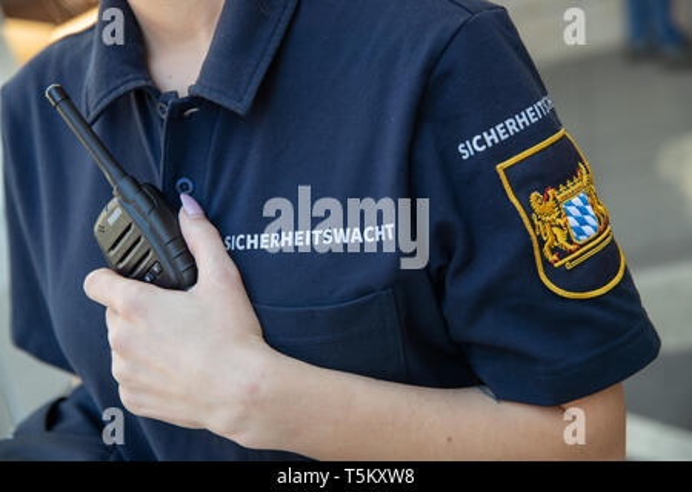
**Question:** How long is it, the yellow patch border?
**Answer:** 9.5 cm

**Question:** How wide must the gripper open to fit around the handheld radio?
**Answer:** 4.7 cm

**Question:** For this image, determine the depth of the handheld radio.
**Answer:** 72.1 cm

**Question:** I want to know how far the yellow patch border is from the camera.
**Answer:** 68.5 cm

